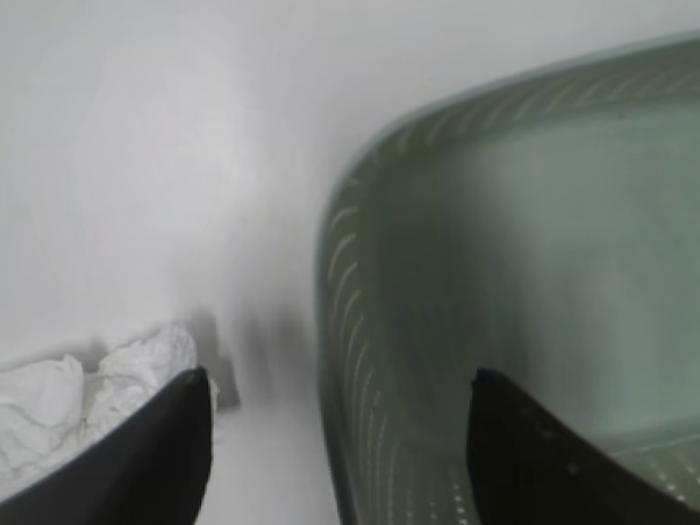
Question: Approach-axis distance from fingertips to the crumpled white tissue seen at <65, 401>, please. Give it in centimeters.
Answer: 6.4 cm.

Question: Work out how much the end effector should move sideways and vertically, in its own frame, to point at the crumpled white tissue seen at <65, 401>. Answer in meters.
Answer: Shift 0.092 m left and 0.039 m down.

